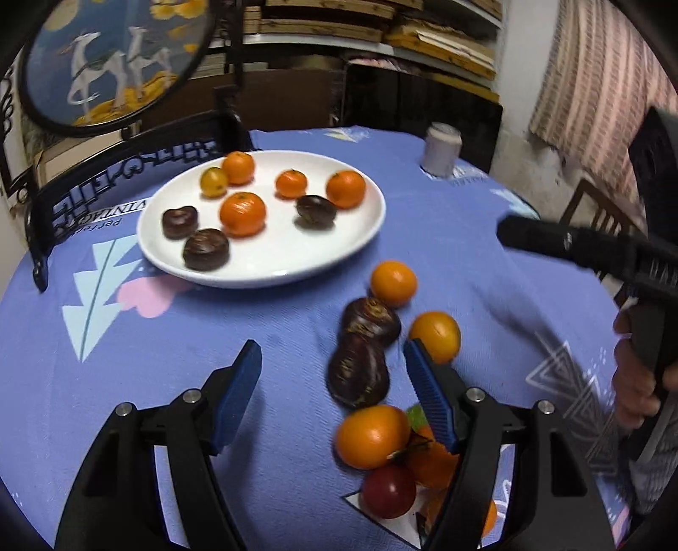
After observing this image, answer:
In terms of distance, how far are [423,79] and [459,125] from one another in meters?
0.333

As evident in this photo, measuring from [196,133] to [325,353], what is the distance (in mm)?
376

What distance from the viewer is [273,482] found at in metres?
0.107

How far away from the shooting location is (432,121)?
102.8 cm

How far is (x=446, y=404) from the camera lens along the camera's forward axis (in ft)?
0.235

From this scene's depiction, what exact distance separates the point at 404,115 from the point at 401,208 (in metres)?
0.943

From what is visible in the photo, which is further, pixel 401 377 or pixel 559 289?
pixel 559 289

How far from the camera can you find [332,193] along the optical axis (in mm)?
267

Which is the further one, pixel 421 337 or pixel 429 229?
pixel 429 229

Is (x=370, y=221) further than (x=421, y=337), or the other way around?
(x=370, y=221)

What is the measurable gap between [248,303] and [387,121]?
1.100 meters

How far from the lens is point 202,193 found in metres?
0.284

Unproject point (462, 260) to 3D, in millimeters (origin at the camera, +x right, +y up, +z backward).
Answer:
(136, 18, -257)

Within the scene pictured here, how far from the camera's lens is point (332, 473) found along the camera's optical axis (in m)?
0.115

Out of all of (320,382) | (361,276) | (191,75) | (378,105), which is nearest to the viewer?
(320,382)

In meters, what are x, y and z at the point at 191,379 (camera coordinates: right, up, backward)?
(-0.094, -0.067, -0.142)

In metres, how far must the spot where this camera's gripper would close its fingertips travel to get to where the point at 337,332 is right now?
0.052

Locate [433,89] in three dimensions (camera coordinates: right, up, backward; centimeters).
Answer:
(44.5, 85.7, -90.6)

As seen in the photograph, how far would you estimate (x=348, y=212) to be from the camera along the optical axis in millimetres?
276

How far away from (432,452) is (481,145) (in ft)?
5.118

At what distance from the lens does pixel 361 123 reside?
0.974 metres

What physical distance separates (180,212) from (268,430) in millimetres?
214

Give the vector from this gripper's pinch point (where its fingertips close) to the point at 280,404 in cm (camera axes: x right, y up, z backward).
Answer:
(-3.3, -4.2, -1.1)

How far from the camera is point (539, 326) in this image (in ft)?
0.651

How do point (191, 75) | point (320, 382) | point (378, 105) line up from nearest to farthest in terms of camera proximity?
point (320, 382) < point (191, 75) < point (378, 105)

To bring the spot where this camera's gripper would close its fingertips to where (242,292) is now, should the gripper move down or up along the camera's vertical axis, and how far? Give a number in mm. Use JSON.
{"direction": "up", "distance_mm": 22}

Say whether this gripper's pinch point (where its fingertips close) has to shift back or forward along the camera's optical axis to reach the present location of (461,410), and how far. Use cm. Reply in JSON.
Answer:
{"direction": "back", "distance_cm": 6.1}
